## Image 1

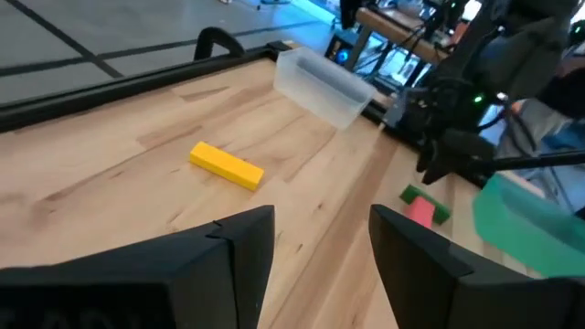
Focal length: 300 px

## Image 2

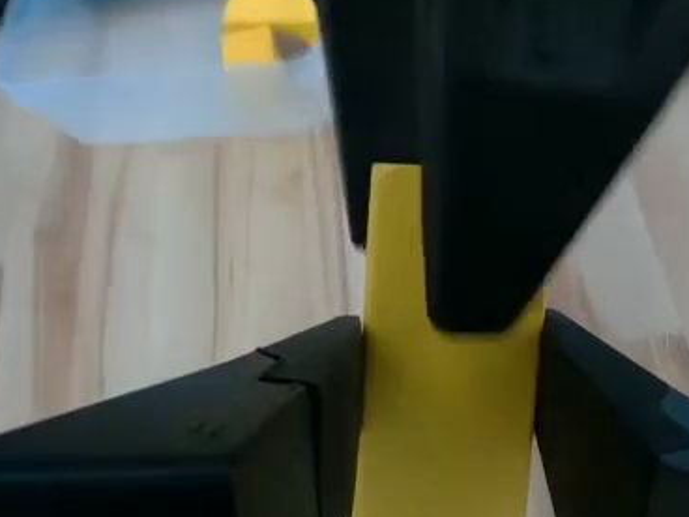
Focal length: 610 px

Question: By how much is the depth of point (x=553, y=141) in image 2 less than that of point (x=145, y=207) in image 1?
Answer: 22.7 centimetres

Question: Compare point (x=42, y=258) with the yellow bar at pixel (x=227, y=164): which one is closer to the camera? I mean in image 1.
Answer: point (x=42, y=258)

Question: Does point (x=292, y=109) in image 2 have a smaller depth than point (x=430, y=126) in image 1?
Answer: yep

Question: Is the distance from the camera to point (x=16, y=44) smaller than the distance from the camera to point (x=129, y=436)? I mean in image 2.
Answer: nope

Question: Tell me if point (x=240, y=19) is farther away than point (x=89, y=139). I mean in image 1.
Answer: yep

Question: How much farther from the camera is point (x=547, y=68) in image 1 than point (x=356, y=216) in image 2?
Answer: 17.5 centimetres

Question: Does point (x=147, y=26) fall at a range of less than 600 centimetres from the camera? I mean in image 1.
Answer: yep

